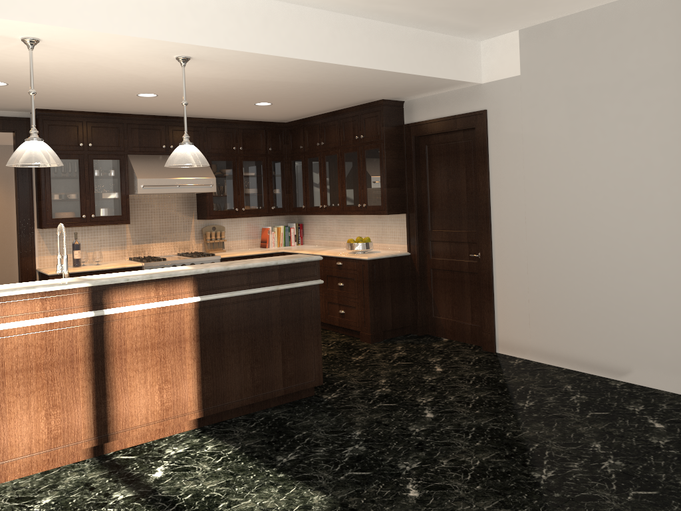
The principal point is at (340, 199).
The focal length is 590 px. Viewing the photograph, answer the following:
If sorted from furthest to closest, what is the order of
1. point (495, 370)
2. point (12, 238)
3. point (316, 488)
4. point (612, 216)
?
point (12, 238), point (495, 370), point (612, 216), point (316, 488)

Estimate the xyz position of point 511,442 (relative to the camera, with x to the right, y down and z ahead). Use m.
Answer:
(1.05, 1.48, 3.59)

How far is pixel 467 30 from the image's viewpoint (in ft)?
17.3

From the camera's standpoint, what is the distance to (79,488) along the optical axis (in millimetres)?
3223

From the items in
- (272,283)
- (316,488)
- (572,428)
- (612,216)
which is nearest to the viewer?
(316,488)

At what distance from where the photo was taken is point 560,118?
5.01m

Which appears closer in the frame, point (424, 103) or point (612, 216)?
point (612, 216)

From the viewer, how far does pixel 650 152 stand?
443cm

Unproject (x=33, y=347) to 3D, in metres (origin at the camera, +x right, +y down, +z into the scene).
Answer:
(-1.76, 0.85, 3.36)

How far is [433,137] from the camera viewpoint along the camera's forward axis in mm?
6307

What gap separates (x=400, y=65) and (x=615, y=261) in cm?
237

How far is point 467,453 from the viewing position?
11.4 ft

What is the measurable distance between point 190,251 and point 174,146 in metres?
1.35

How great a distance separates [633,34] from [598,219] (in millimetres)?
1464

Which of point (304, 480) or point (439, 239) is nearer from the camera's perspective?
point (304, 480)

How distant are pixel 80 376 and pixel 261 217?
4612 mm

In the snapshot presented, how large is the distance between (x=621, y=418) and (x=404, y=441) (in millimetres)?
1490

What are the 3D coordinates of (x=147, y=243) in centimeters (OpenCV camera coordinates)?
(-232, 52, 708)

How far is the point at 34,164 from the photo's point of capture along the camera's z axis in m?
3.76

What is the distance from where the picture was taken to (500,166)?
5532mm

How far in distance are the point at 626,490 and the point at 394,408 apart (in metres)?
1.67

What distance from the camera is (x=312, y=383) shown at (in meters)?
4.50

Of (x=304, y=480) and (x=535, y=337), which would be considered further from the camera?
(x=535, y=337)
